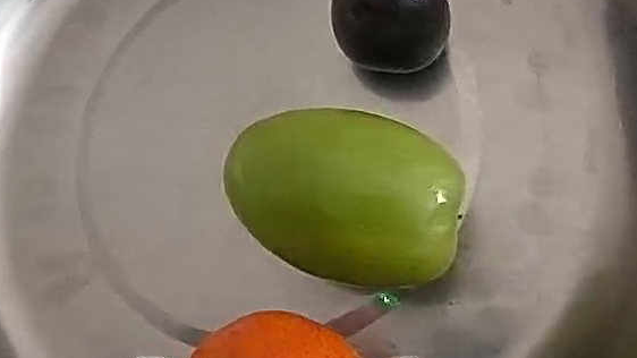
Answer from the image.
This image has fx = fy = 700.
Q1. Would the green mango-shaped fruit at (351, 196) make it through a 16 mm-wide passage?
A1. no

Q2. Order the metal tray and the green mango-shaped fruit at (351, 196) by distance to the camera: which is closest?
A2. the green mango-shaped fruit

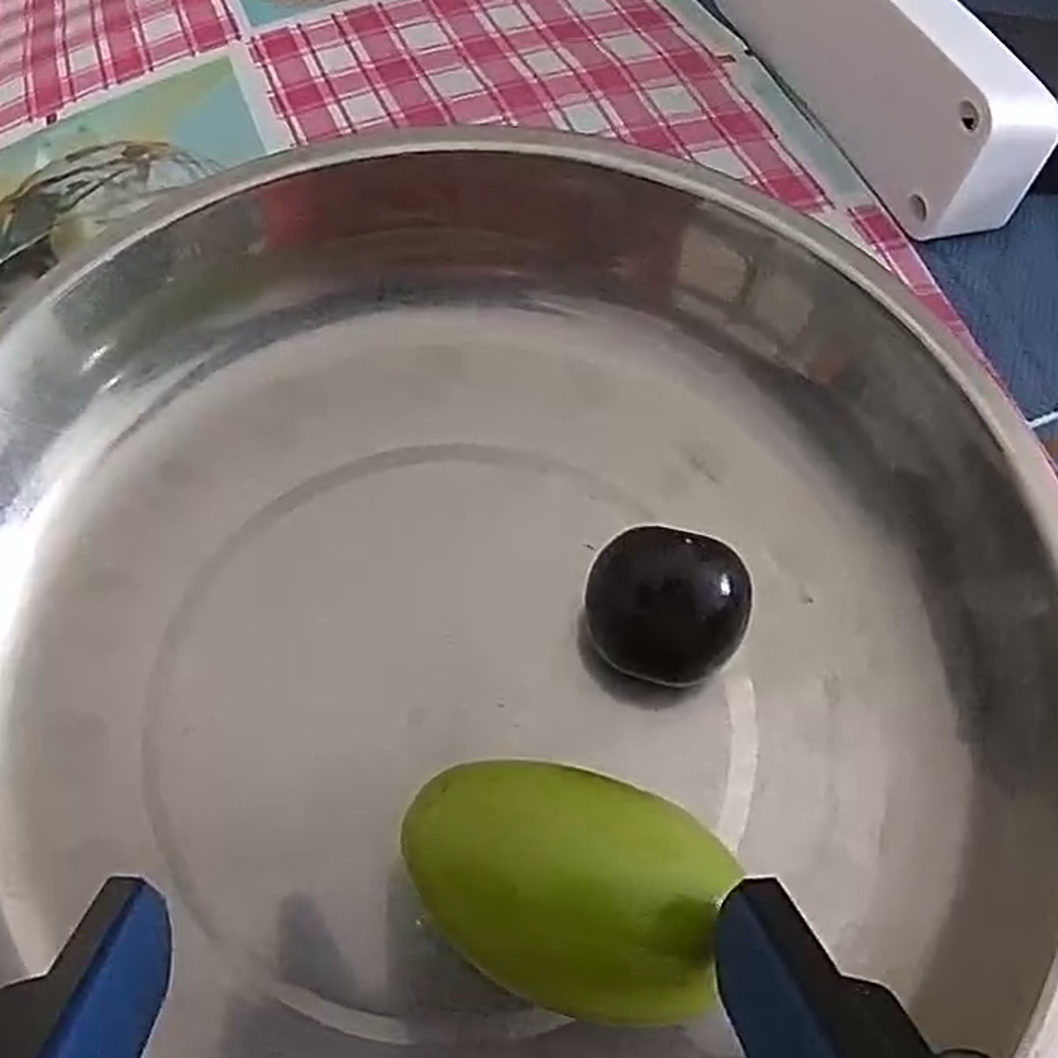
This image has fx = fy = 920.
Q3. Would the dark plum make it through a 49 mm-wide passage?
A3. yes

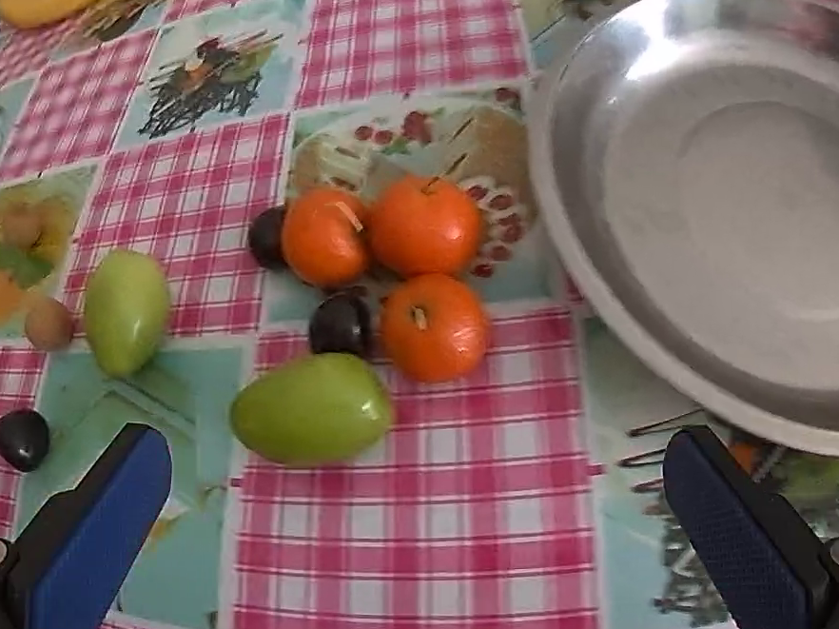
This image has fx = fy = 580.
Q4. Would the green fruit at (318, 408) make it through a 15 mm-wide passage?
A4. no

